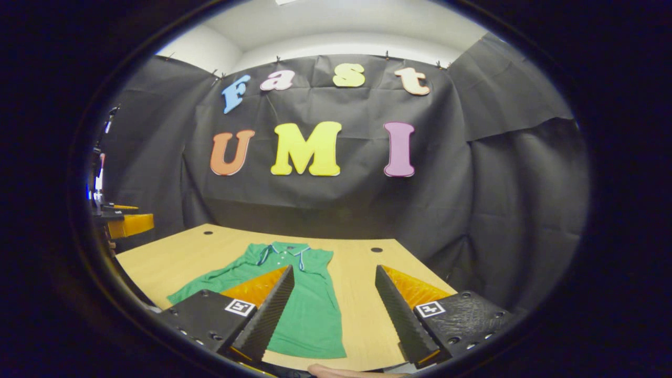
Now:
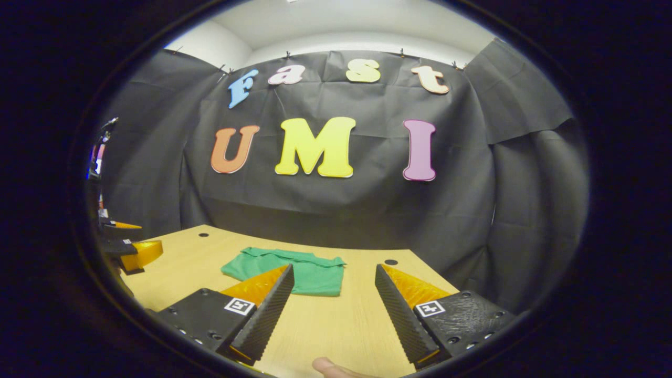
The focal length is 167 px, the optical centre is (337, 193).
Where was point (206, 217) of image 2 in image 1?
[208, 216]
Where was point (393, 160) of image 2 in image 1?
[375, 159]
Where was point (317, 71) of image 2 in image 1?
[306, 77]
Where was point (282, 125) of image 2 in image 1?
[276, 129]
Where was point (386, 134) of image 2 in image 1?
[369, 135]
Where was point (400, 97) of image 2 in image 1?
[383, 100]
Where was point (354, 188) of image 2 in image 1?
[342, 185]
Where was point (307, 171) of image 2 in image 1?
[300, 171]
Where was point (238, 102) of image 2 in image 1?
[233, 108]
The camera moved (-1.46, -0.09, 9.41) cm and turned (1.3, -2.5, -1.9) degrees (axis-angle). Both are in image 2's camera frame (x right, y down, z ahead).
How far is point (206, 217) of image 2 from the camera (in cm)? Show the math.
Match in image 1: (208, 216)
Lens distortion: too large to triangulate
Depth ≈ 75.3 cm
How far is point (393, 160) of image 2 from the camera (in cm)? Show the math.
Match in image 1: (375, 159)
Lens distortion: too large to triangulate
Depth ≈ 66.1 cm
